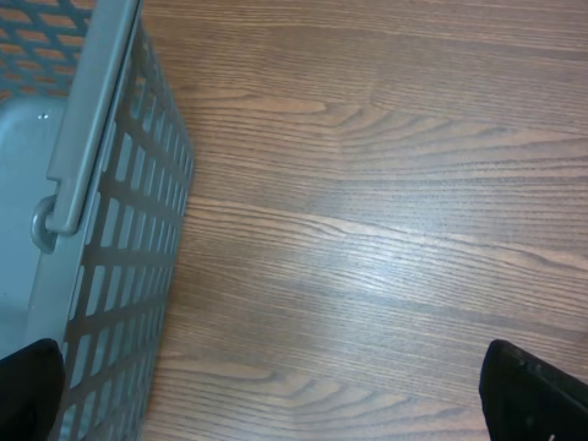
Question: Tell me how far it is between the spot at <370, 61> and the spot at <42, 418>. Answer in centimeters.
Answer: 43.8 cm

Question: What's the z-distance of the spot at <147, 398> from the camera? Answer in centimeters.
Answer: 38.3 cm

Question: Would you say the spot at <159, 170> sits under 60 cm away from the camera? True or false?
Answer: true

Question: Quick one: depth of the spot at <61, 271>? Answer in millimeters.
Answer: 145 mm

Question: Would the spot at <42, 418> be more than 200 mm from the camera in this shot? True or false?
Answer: false

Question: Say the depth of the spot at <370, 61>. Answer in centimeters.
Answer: 43.7 cm

